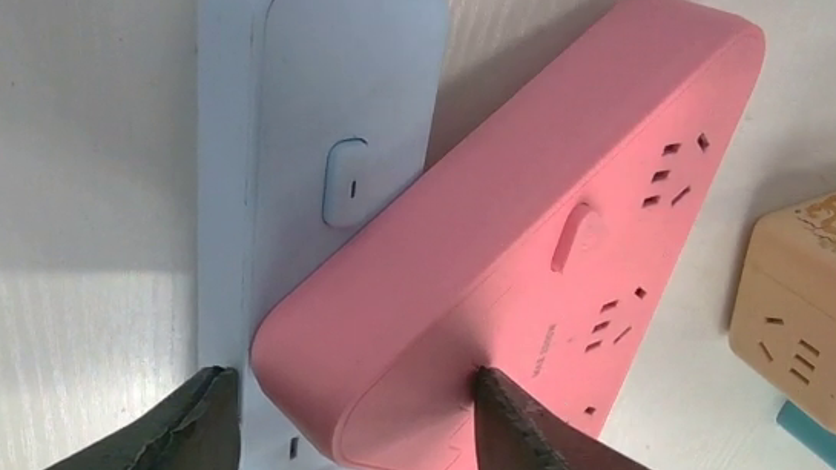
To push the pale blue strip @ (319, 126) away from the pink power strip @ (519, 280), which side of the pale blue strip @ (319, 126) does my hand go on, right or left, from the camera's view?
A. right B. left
A. right
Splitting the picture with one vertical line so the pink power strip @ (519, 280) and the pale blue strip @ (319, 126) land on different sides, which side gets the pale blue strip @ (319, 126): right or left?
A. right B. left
B. left
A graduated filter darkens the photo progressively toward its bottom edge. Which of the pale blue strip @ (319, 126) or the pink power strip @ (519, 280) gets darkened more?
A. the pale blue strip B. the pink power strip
B. the pink power strip
